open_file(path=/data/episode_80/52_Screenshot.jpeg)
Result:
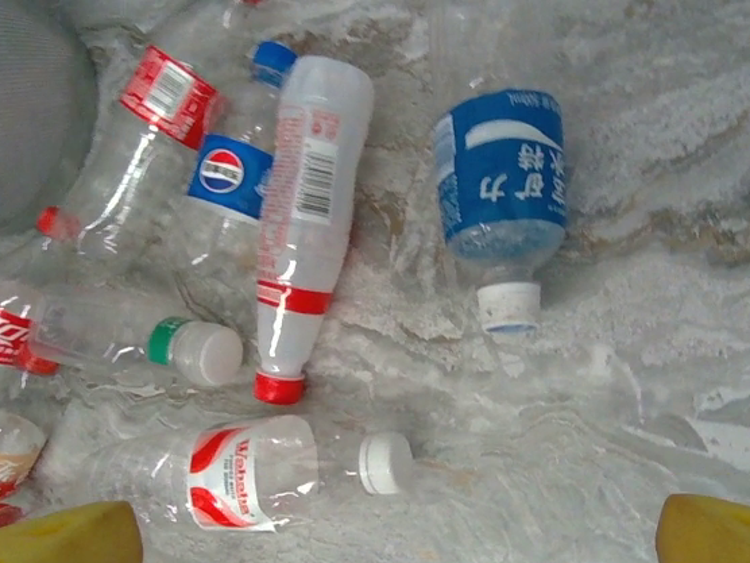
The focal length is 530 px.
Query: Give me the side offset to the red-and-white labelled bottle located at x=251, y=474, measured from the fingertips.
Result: Left 7.6 cm
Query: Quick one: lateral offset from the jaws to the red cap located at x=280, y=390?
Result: Left 7.0 cm
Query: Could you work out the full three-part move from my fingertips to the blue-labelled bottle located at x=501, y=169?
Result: Right 4.9 cm / up 3.3 cm / forward 18.3 cm
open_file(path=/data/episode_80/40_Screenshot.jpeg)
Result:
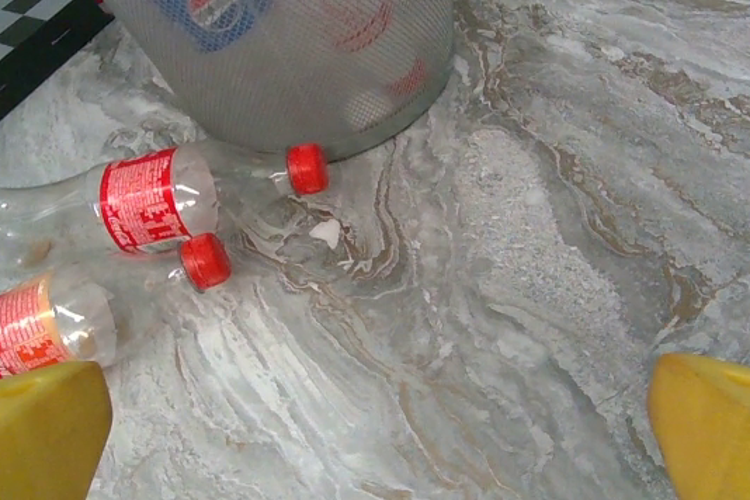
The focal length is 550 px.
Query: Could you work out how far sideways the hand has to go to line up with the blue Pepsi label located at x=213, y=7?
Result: Left 8.0 cm
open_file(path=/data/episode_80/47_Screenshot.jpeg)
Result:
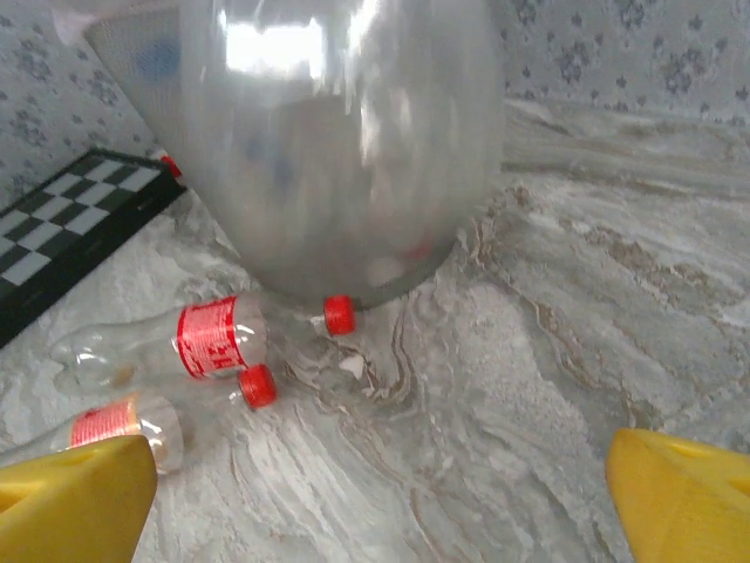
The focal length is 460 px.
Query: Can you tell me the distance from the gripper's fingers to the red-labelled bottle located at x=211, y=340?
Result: 27.0 cm
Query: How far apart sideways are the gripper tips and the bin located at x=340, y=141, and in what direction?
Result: Left 2.1 cm
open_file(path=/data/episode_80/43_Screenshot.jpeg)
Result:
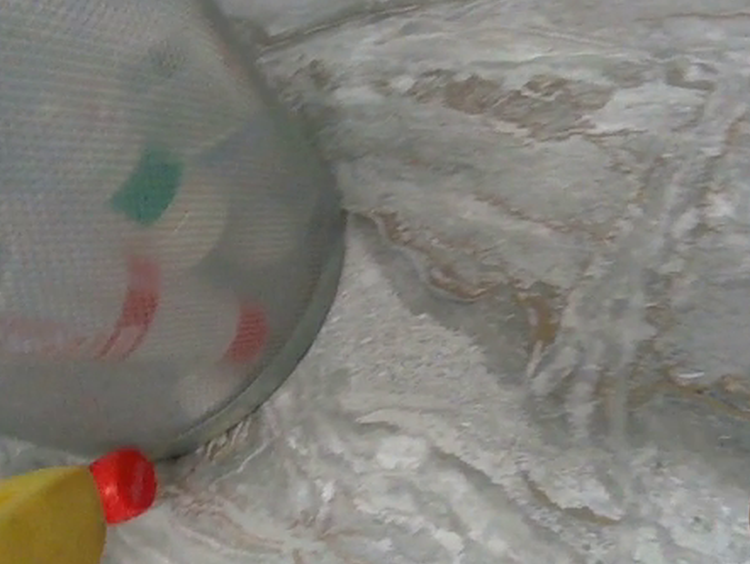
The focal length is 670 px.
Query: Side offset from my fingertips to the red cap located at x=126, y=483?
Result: Left 12.7 cm
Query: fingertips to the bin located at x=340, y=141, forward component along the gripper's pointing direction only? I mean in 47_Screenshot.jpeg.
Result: 19.8 cm
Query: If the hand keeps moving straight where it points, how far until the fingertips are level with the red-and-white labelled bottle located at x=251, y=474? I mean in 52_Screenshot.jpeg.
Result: 14.9 cm
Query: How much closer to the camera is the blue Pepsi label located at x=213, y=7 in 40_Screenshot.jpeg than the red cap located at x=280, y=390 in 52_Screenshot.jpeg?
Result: 5.0 cm
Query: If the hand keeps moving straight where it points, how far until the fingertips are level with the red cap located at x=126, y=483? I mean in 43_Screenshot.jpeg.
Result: 14.3 cm
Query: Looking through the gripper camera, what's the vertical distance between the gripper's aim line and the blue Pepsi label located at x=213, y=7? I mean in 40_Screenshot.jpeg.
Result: Up 3.2 cm
